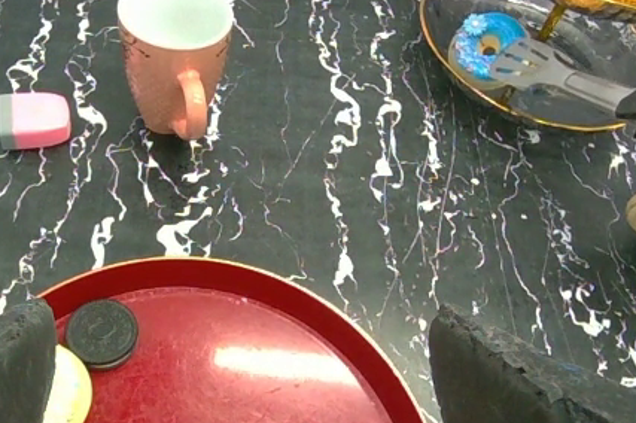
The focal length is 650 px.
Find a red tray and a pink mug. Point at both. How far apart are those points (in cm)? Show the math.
Red tray: pixel (227, 267), depth: about 43.4 cm
Pink mug: pixel (175, 55), depth: about 44.0 cm
Difference across the image: about 14.9 cm
Depth difference = 44.0 - 43.4 = 0.6 cm
Distance = sqrt(difference across the image^2 + depth difference^2) = sqrt(14.9^2 + 0.6^2) = 14.9 cm
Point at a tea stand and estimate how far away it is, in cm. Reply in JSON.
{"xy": [595, 43], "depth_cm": 66.2}
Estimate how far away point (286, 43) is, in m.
0.61
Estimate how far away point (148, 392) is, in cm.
40.2
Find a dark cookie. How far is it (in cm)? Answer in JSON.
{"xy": [103, 332], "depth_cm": 40.7}
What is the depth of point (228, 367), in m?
0.42
